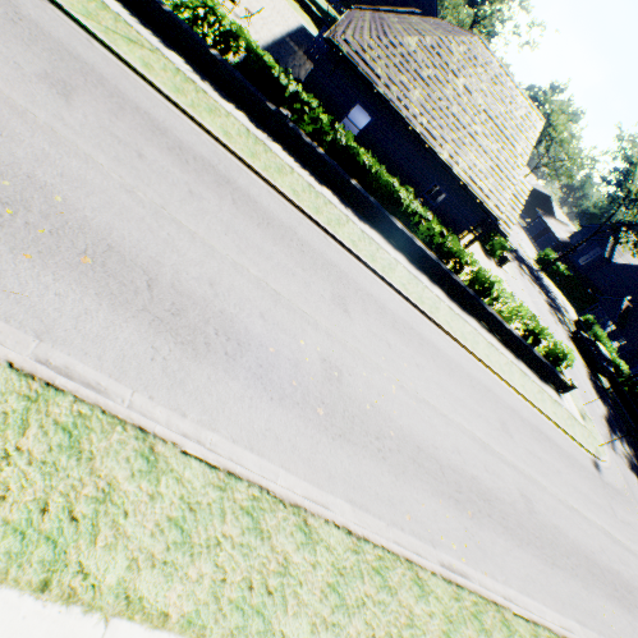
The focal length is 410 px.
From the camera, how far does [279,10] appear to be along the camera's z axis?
30.0 meters

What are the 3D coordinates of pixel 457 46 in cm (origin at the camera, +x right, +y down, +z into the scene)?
(642, -1263, 1797)

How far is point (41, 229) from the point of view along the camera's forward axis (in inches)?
255

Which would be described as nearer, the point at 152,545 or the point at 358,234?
the point at 152,545

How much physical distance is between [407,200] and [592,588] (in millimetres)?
14224

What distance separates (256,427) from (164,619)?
2.87 meters

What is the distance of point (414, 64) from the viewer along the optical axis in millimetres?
16839

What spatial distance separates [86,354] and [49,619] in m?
2.99

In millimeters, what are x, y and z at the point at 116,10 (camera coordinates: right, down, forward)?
(-5968, -9182, 11966)

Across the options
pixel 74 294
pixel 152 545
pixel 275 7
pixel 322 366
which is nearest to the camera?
pixel 152 545

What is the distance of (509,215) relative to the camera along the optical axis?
19820 mm

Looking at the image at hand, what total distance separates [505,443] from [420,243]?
27.7ft

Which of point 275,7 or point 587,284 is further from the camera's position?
point 587,284

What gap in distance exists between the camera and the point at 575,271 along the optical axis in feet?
192

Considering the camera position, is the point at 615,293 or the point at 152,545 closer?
the point at 152,545

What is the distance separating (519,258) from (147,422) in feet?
150

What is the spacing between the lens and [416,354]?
12.9 meters

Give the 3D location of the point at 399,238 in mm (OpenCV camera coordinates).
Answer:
(3472, -3476, 17110)

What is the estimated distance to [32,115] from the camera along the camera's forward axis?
7.61 meters

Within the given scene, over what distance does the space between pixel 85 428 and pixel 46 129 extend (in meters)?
5.84

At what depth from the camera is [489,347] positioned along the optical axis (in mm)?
18058

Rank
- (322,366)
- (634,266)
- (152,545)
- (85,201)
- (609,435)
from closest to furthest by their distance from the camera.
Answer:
1. (152,545)
2. (85,201)
3. (322,366)
4. (609,435)
5. (634,266)

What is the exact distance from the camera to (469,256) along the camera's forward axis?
18.1 metres
